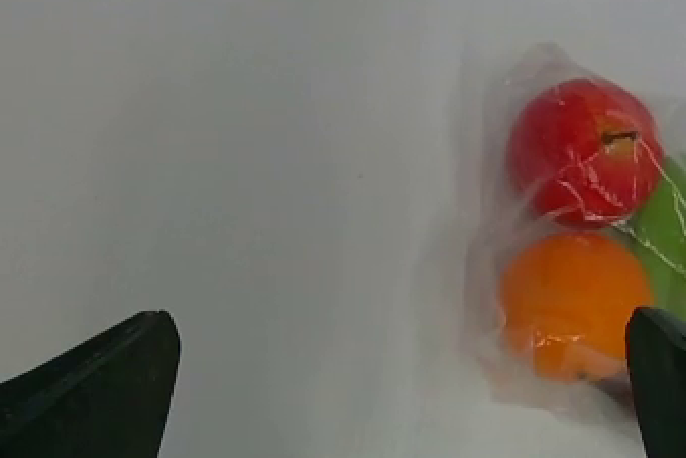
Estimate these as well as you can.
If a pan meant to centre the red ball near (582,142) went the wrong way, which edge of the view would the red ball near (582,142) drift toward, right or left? Right
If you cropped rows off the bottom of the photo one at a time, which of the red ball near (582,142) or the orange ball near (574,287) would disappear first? The orange ball
